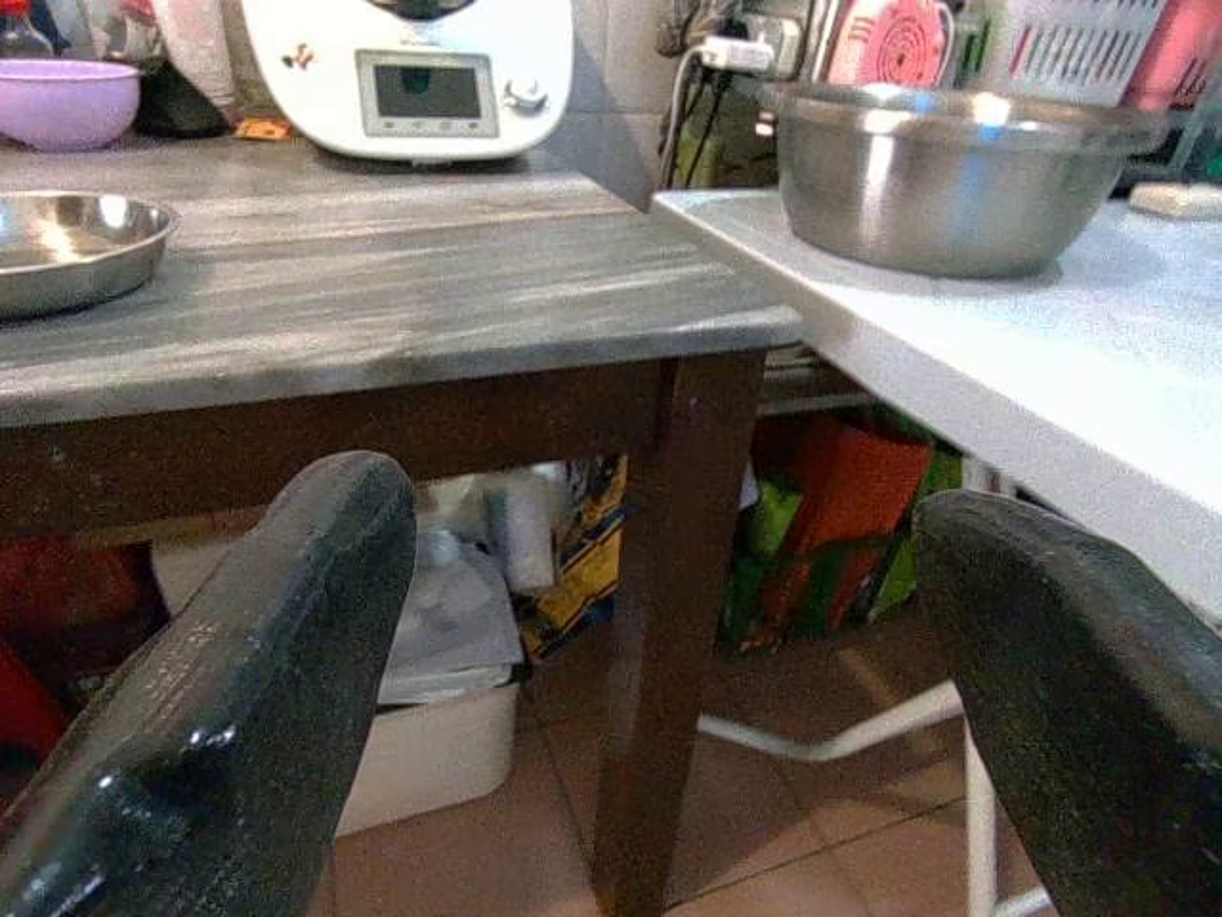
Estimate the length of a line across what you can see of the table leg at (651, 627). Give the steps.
Physical span ≈ 7.7 cm
Endpoints: (615, 621), (712, 638)
Apparent span = √((712 − 615)² + (638 − 621)²) = 98 px
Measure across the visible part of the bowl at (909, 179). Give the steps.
Physical span ≈ 22.5 cm
Endpoints: (780, 167), (1105, 198)
Apparent span = √((1105 − 780)² + (198 − 167)²) = 326 px
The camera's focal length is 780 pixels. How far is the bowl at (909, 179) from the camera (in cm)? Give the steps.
Distance = focal length × physical span / apparent span = 780 × 22.5 / 326 = 53.8 cm
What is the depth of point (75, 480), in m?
0.339
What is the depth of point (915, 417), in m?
0.465
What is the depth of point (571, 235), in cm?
54.6
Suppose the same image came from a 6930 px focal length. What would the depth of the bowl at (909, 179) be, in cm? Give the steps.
Distance = focal length × physical span / apparent span = 6930 × 22.5 / 326 = 478.3 cm
